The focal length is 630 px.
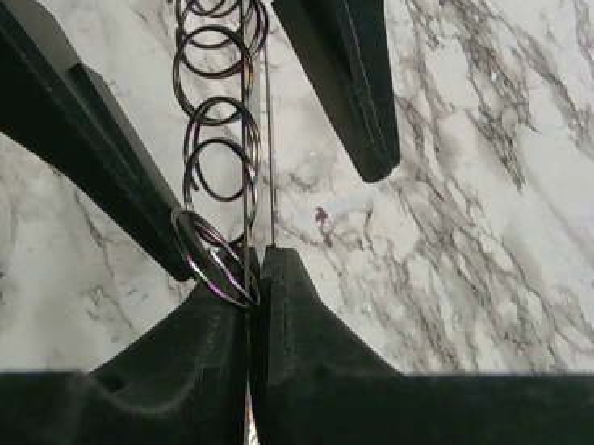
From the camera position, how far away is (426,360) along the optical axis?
0.401 meters

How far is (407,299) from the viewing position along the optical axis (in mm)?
403

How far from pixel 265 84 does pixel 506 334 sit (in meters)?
0.231

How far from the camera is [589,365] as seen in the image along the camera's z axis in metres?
0.462

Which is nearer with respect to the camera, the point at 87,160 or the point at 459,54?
the point at 87,160

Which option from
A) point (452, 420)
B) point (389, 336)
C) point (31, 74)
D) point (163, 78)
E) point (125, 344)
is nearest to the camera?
point (452, 420)

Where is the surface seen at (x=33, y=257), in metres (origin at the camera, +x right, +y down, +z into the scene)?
(-0.130, 0.017, 0.311)

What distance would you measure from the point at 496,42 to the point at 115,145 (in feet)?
1.460

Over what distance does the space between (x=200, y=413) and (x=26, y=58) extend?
0.196ft

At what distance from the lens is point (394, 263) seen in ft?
1.326

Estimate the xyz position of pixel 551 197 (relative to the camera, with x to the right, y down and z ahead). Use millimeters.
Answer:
(193, -19, 480)

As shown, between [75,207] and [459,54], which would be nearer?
[75,207]

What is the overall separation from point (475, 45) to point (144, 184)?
420mm

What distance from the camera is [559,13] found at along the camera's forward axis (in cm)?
53.4

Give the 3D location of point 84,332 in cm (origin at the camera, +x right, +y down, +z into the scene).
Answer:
(-10.5, 5.4, 31.5)

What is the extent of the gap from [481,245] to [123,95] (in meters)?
0.257

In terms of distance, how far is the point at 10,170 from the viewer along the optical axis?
1.029 ft

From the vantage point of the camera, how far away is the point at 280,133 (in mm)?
387

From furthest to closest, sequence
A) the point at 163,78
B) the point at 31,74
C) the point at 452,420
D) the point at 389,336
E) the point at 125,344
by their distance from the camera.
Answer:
the point at 389,336 → the point at 163,78 → the point at 125,344 → the point at 31,74 → the point at 452,420

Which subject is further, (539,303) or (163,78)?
(539,303)

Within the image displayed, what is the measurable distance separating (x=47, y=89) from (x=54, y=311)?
0.242m

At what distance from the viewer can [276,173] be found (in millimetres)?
380

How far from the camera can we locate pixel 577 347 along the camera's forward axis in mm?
459
